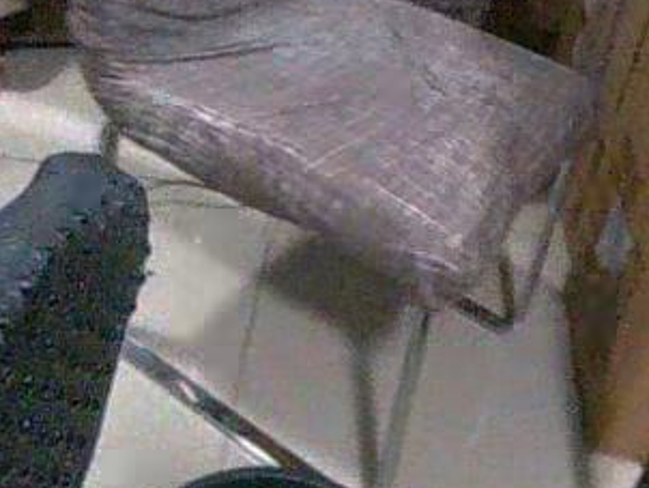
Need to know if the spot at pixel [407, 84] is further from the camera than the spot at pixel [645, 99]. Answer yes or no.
No

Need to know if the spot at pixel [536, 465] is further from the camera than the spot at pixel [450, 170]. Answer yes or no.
Yes

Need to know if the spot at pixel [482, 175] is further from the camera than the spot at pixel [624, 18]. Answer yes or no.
No

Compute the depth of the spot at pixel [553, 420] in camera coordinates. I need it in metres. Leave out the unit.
1.116

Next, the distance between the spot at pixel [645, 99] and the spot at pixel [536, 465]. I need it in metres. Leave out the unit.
0.458

